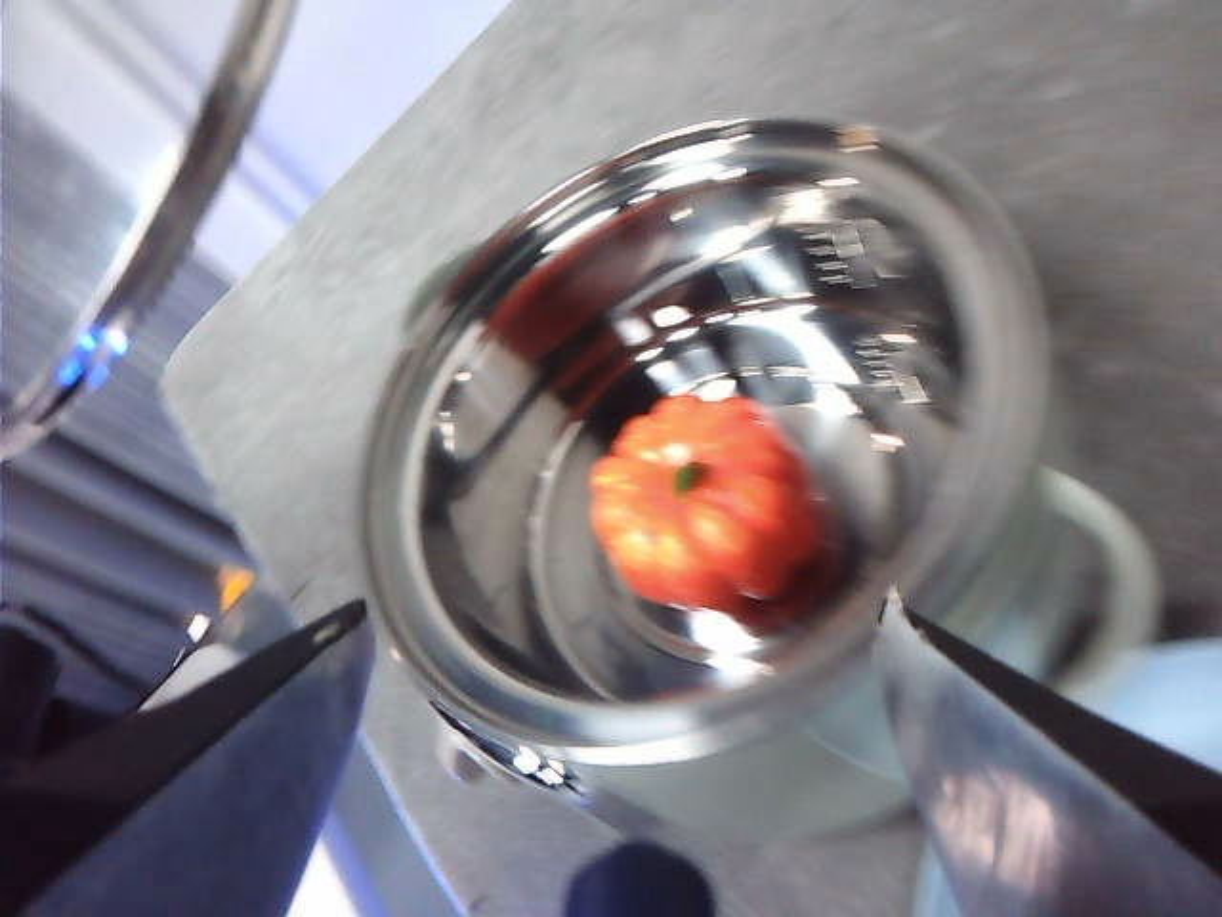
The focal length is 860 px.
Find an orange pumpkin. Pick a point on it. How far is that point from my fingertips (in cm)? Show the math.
Where the fingertips would meet: at (625, 622), depth ≈ 13.4 cm
Orange pumpkin: at (707, 516), depth ≈ 28.7 cm
Ahead = object depth - fingertip depth = 28.7 - 13.4 = 15.3 cm
Right of the fingertips ≈ 2.7 cm
Down from the fingertips ≈ -0.6 cm
Distance = √(ahead² + right² + down²) = √(15.3² + 2.7² + (-0.6)²) = 15.5 cm
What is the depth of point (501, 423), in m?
0.378
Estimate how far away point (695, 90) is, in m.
0.580
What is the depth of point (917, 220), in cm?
27.0
